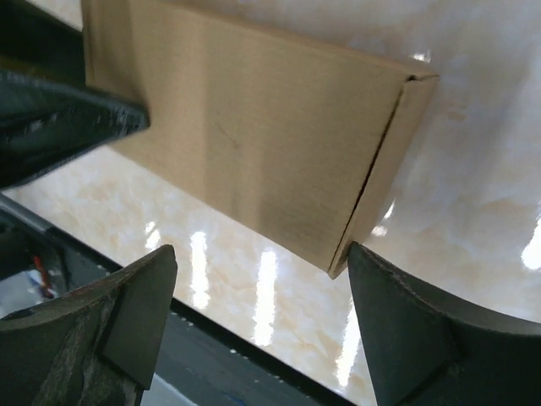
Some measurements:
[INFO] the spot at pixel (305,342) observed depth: 9.9 inches.
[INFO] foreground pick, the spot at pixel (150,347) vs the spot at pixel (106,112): The spot at pixel (150,347).
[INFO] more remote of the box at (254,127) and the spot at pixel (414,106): The box at (254,127).
